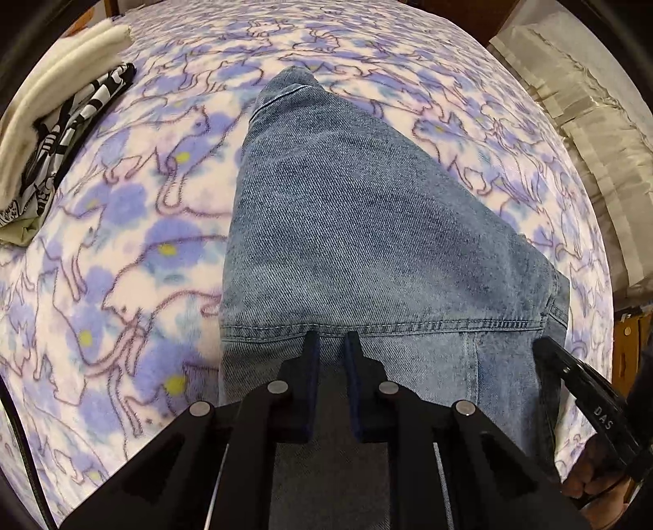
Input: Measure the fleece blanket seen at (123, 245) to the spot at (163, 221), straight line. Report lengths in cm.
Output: About 3.0 cm.
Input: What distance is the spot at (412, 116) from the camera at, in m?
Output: About 0.182 m.
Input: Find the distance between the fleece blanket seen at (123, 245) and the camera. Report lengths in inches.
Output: About 4.3 in.
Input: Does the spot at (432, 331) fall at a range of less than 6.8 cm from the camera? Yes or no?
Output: No.
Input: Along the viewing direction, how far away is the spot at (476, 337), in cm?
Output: About 14.1 cm.
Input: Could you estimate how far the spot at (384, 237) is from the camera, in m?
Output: About 0.134 m.
